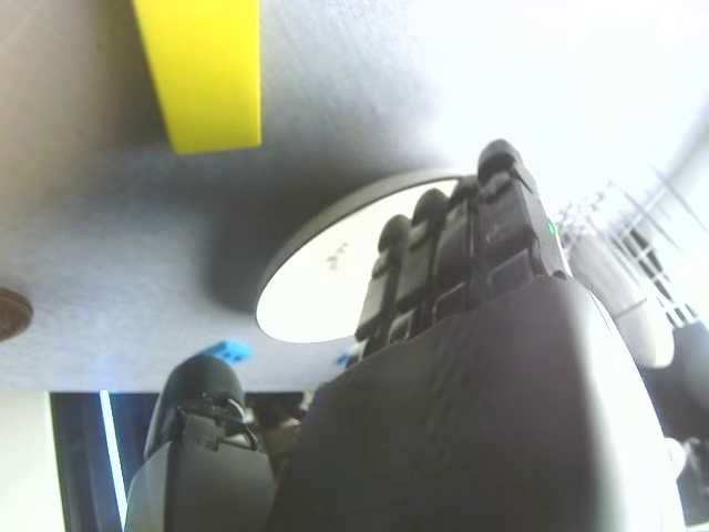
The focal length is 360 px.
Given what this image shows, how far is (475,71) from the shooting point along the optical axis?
17.0cm

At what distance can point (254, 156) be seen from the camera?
154 millimetres

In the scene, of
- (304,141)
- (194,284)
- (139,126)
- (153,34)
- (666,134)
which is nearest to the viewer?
(153,34)

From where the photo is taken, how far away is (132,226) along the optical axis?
0.518ft

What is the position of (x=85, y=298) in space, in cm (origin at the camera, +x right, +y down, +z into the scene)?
(-15.1, 0.8, 18.6)

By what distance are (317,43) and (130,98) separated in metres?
0.062

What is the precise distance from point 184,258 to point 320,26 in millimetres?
132

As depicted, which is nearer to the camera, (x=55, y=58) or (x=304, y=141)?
(x=55, y=58)

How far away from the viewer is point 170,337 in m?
0.263

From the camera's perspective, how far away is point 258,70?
0.107m

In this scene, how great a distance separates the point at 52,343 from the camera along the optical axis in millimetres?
206

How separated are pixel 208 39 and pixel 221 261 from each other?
13.5 cm

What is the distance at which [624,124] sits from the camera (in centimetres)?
29.5

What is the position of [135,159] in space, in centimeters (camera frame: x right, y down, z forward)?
(-8.8, -4.5, 13.1)

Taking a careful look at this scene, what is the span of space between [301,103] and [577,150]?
246 mm

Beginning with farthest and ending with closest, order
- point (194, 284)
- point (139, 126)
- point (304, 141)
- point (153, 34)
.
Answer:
point (194, 284), point (304, 141), point (139, 126), point (153, 34)

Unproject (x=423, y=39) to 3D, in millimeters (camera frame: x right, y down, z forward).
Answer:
(17, -95, 142)

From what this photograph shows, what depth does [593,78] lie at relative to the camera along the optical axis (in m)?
0.219

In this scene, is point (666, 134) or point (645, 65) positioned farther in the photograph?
point (666, 134)

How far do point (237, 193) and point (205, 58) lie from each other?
0.251 ft

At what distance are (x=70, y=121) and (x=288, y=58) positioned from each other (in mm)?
71

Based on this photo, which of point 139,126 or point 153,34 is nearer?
point 153,34

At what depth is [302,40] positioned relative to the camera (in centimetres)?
12.1
